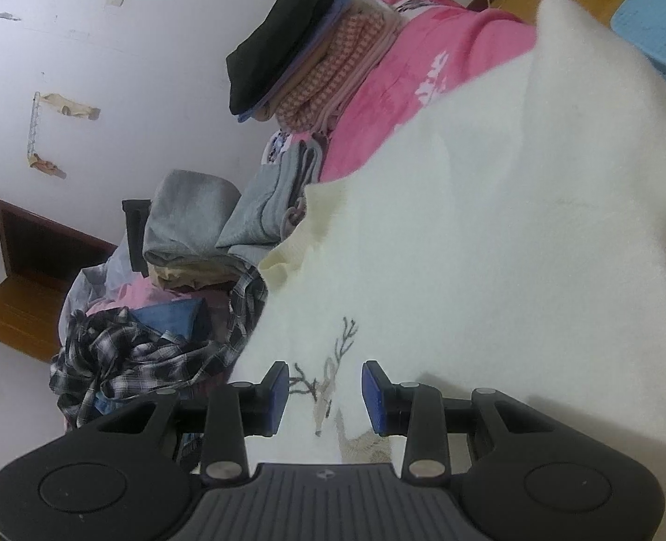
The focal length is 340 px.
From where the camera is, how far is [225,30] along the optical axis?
118.2 cm

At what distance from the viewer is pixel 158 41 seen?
1157mm

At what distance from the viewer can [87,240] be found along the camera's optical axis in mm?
1950

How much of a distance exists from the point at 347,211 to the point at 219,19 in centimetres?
140.0

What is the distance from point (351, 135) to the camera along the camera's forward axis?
1.366 feet

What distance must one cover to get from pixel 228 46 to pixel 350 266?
4.744 ft

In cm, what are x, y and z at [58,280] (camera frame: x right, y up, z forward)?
(-222.4, -5.1, 219.1)

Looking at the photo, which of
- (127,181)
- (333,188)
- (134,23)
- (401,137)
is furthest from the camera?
(127,181)

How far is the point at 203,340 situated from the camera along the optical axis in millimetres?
543

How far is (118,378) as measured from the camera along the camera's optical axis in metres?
0.495

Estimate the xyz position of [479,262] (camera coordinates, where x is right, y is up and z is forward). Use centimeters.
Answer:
(7.0, 0.4, 15.6)

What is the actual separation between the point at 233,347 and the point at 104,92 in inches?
62.39

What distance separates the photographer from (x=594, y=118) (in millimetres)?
109

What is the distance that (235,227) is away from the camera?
484 millimetres

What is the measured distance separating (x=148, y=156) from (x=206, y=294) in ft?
4.492

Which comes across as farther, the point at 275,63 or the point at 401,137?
the point at 275,63

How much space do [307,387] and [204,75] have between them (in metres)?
1.538

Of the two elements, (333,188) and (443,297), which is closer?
(443,297)

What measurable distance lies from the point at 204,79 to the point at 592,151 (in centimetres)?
163.5

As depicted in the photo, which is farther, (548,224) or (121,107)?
(121,107)

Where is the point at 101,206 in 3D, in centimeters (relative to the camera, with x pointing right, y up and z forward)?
(-140.5, 41.2, 176.6)

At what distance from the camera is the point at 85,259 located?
207.5 centimetres

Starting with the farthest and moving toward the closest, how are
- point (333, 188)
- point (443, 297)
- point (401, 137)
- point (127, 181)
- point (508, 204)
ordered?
1. point (127, 181)
2. point (333, 188)
3. point (401, 137)
4. point (443, 297)
5. point (508, 204)
